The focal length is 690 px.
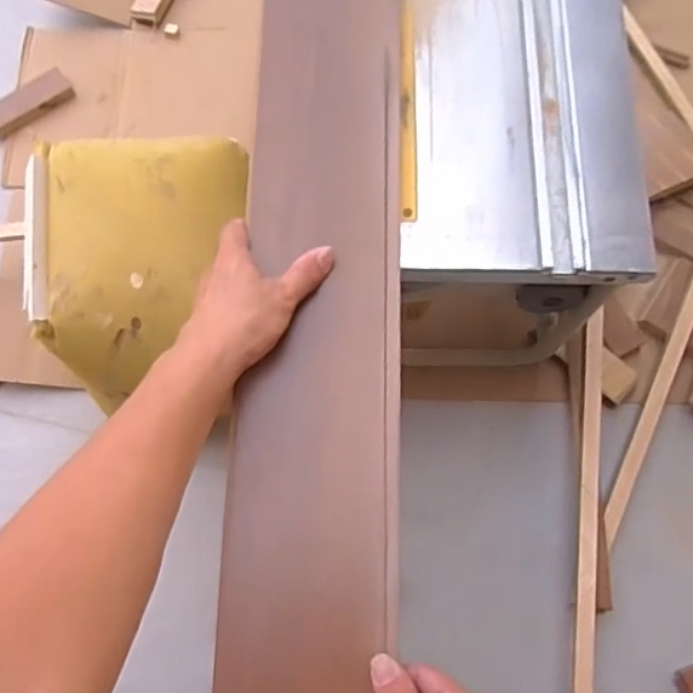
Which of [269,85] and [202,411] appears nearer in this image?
[202,411]

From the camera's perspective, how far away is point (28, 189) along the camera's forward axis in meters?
0.621

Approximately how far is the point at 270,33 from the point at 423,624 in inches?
26.82

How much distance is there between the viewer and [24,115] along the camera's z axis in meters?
0.942

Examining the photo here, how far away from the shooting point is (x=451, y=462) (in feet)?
2.900

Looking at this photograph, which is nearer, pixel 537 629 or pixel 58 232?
pixel 58 232

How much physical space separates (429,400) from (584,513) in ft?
0.797

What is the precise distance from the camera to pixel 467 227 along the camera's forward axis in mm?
591

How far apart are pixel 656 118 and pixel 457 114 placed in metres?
0.477

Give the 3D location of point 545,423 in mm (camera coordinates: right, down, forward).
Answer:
(234, 93, 829)

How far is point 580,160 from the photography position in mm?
614

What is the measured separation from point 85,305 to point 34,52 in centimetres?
60.8

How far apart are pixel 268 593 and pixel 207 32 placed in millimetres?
844

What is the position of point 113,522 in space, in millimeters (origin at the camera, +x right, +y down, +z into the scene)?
(-125, 94, 354)

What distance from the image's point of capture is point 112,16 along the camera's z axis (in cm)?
100.8

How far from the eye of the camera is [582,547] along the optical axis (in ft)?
2.384

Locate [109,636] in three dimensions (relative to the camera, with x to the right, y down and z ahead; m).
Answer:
(-0.122, 0.149, 0.338)

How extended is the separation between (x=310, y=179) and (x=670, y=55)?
720 millimetres

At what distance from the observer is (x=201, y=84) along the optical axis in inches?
38.51

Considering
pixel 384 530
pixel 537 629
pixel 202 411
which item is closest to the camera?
pixel 202 411

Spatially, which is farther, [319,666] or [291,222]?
[291,222]

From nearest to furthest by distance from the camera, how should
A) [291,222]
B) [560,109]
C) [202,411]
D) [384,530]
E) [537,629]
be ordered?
[202,411]
[384,530]
[291,222]
[560,109]
[537,629]

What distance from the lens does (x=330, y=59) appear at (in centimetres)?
61.5
